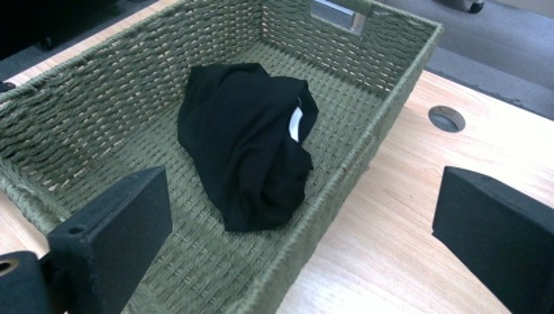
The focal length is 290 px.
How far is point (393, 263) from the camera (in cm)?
27.8
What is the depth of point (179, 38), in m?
0.339
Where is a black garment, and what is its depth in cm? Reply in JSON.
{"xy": [252, 162], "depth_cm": 27.1}
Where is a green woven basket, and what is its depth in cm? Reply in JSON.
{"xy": [89, 126], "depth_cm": 30.0}
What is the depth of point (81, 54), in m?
0.260
